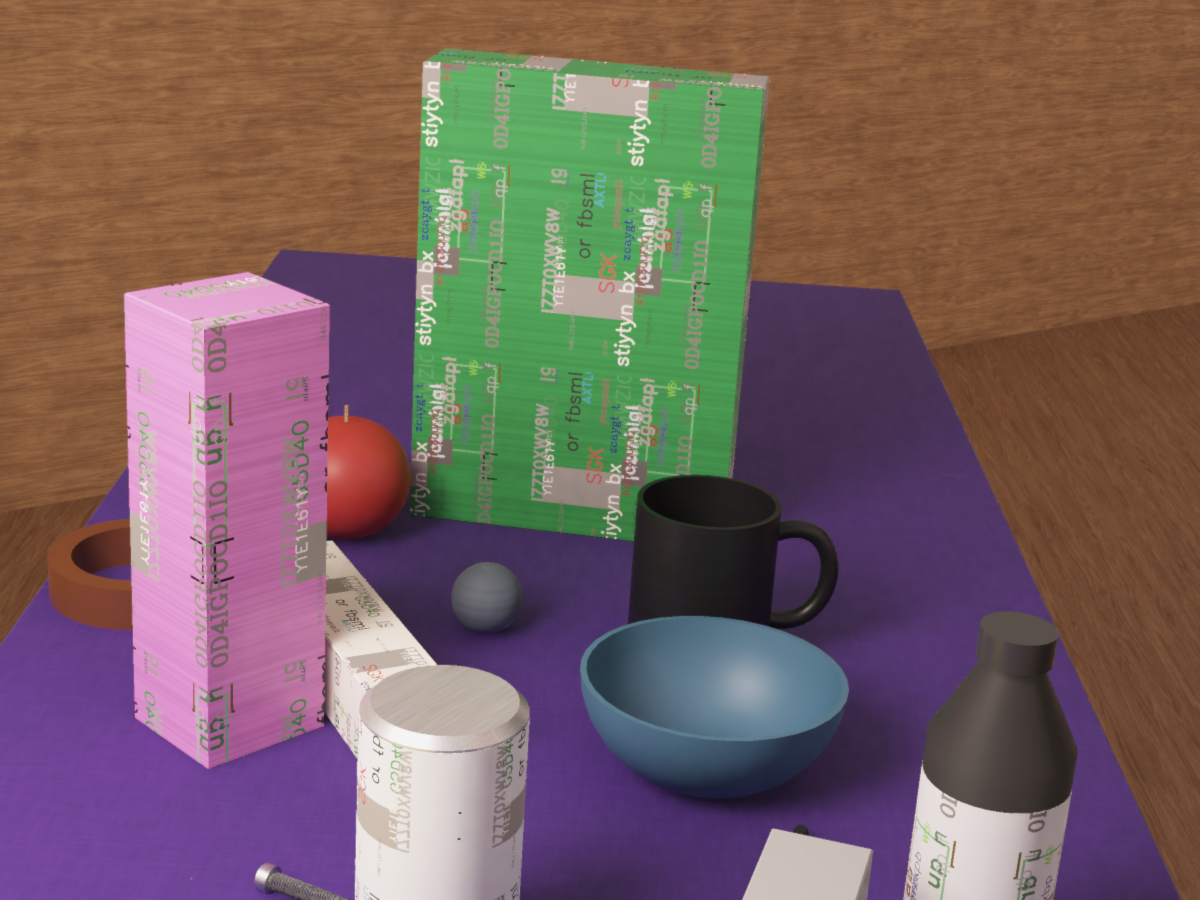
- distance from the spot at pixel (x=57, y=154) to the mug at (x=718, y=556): 2.435 m.
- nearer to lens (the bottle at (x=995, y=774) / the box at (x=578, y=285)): The bottle.
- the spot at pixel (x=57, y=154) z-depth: 3.170 m.
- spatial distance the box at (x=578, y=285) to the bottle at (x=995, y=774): 0.505 m.
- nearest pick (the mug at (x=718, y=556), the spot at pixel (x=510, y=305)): The mug at (x=718, y=556).
